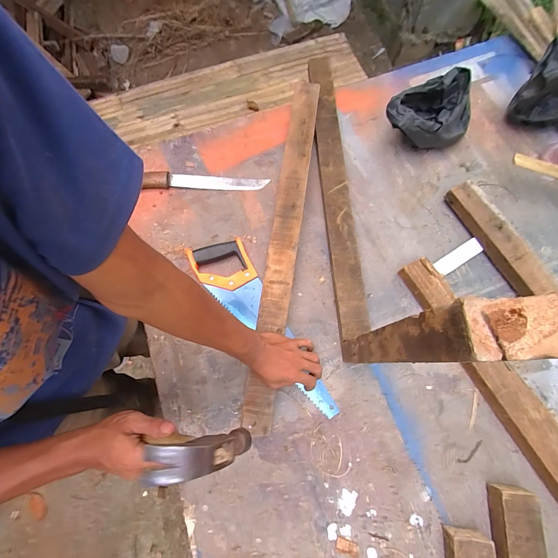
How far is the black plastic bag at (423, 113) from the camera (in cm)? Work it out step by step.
Edge pixels: (385, 110), (470, 110)
True span ~ 20.0 cm
Span in the image = 470 - 385 = 85 px
Focal length ~ 280 px
Distance from the camera = focal length * true span / span in the image = 280 * 20.0 / 85 = 65.9 cm
